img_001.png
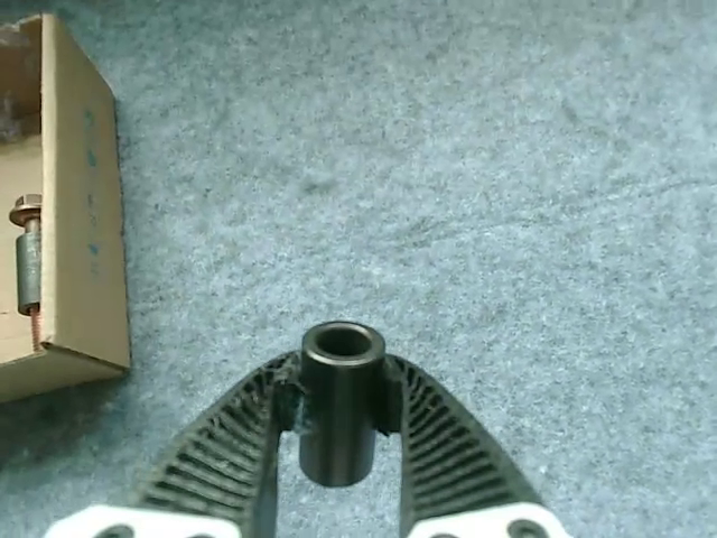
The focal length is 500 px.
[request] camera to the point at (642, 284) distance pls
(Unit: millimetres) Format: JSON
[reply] {"value_mm": 212}
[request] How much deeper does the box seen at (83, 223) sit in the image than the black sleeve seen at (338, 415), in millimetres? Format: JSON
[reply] {"value_mm": 88}
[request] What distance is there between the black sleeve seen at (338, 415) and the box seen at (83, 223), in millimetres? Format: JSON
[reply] {"value_mm": 148}
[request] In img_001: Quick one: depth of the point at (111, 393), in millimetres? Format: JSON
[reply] {"value_mm": 213}
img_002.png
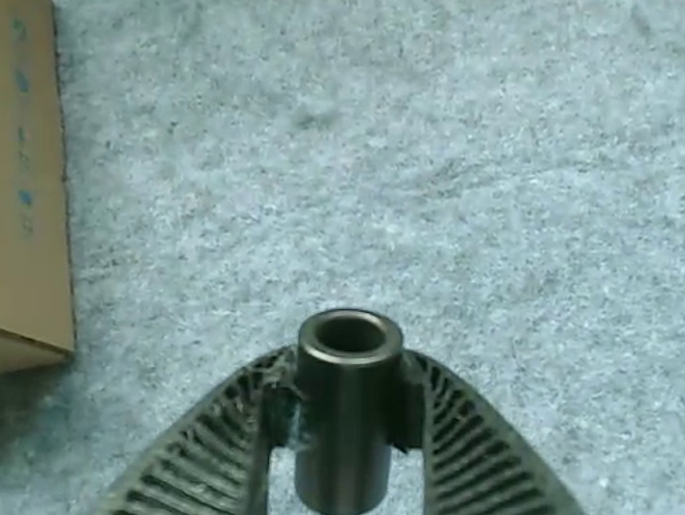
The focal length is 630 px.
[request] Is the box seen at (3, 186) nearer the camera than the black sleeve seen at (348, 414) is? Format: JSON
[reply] {"value": false}
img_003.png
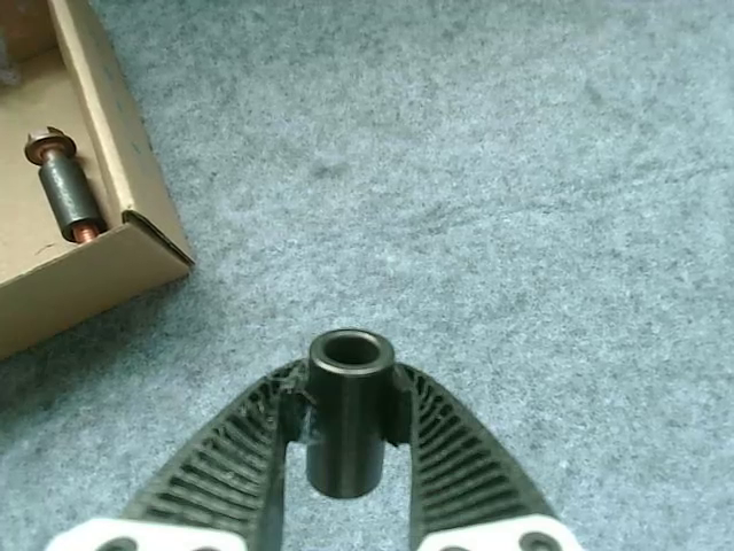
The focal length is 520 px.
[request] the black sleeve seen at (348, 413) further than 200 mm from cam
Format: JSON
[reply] {"value": false}
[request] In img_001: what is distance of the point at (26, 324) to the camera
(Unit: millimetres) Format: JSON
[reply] {"value_mm": 224}
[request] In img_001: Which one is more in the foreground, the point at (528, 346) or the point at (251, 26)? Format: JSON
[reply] {"value": "point at (528, 346)"}
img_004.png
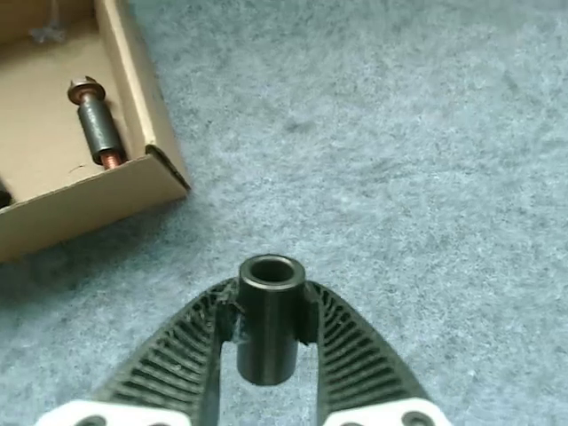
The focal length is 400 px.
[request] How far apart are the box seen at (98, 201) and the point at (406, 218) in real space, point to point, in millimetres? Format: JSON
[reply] {"value_mm": 155}
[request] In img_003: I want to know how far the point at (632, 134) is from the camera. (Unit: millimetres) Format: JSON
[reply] {"value_mm": 229}
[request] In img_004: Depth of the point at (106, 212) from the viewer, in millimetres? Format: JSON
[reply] {"value_mm": 208}
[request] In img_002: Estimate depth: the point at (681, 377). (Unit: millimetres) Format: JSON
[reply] {"value_mm": 191}
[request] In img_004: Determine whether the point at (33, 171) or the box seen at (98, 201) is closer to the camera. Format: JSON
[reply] {"value": "box seen at (98, 201)"}
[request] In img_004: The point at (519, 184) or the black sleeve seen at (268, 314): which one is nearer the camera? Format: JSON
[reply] {"value": "black sleeve seen at (268, 314)"}
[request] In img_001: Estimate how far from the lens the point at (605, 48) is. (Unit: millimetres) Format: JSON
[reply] {"value_mm": 254}
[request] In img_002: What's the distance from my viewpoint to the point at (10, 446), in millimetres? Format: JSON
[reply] {"value_mm": 212}
